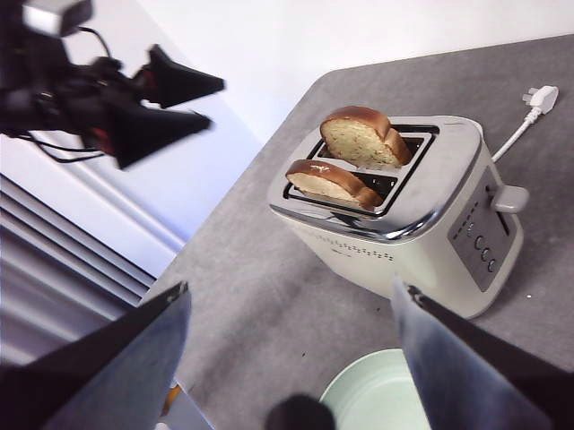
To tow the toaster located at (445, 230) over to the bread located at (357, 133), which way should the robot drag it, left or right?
left
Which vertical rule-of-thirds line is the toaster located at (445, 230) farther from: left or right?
left
